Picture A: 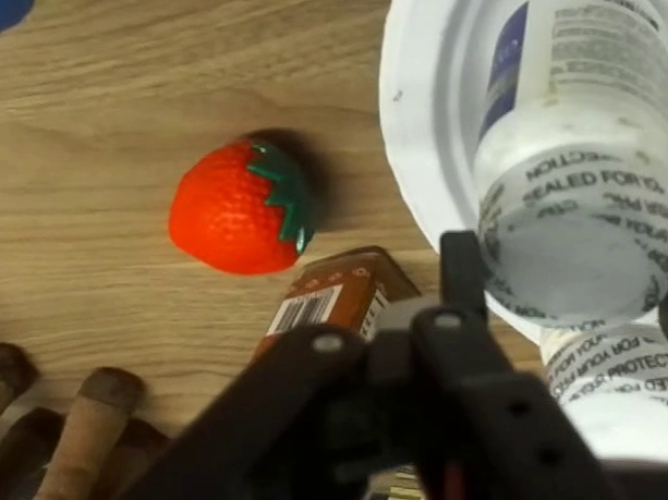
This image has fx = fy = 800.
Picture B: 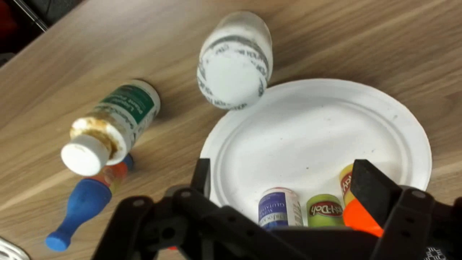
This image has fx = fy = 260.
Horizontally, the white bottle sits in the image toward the left.
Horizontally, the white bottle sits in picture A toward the right.
